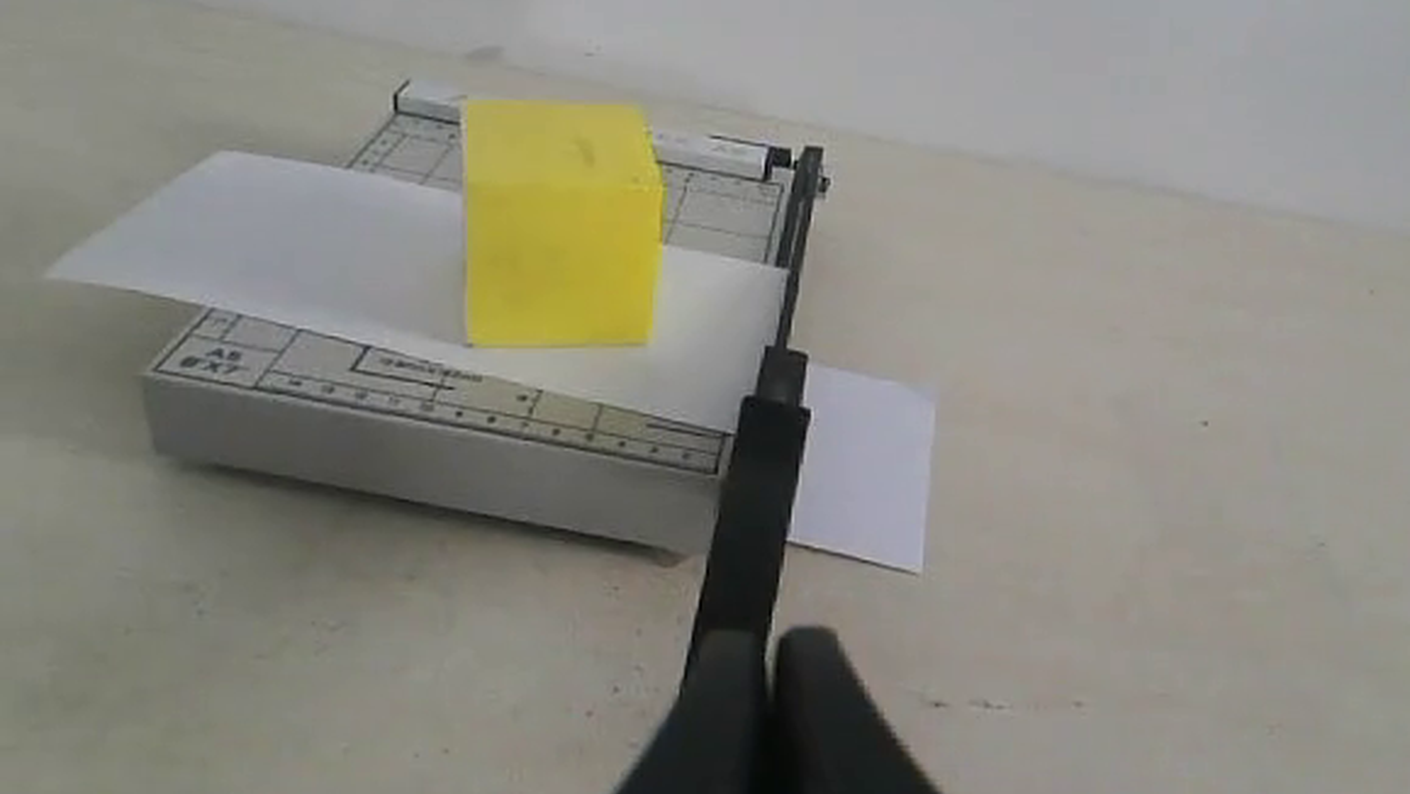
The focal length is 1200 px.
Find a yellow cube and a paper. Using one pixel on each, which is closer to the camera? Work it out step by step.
Yellow cube: at (566, 191), depth ≈ 35.3 cm
Paper: at (337, 252), depth ≈ 40.9 cm
Compare the depths: 35.3 < 40.9
Answer: yellow cube
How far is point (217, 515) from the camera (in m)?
0.352
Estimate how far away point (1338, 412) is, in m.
0.484
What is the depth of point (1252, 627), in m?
0.379
